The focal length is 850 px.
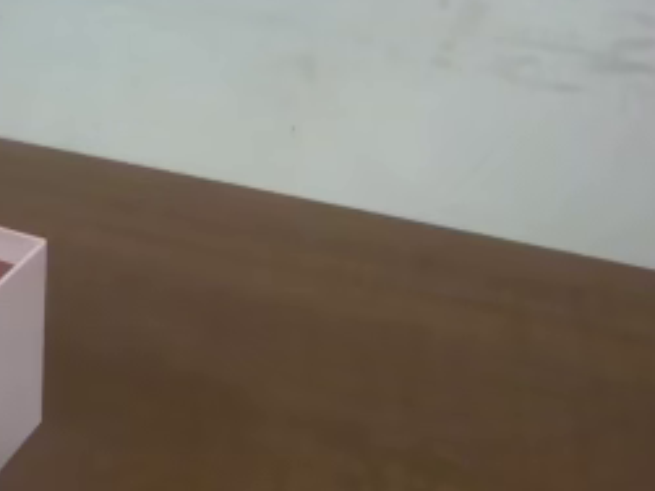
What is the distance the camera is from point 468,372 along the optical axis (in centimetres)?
47.5

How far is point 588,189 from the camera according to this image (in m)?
0.62

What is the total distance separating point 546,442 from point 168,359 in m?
0.19

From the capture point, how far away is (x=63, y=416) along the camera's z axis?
36.9 centimetres

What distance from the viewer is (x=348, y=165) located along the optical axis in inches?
24.82

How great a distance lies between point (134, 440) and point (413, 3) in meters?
0.35

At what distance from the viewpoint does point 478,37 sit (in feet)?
1.91

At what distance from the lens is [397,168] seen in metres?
0.63

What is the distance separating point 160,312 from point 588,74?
0.32 m

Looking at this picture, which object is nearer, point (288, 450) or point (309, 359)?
point (288, 450)

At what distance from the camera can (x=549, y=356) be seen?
1.661 feet

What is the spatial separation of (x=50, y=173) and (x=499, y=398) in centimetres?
34.8

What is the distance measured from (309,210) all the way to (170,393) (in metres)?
0.25

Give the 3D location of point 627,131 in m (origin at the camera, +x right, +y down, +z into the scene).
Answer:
(0.191, -0.074, 0.601)

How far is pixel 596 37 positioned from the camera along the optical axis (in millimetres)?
577

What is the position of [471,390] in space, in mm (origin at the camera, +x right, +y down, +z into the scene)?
(72, 75, 460)

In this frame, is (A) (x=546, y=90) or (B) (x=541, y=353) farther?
(A) (x=546, y=90)

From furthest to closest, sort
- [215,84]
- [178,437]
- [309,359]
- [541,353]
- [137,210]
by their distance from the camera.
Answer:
[215,84]
[137,210]
[541,353]
[309,359]
[178,437]

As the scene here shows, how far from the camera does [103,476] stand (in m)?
0.34

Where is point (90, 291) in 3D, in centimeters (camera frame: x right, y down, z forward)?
(-13.6, 2.6, 47.0)

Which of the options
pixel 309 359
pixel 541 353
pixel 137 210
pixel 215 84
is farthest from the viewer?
pixel 215 84

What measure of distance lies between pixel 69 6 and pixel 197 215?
7.17 inches

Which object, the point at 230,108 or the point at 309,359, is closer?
the point at 309,359
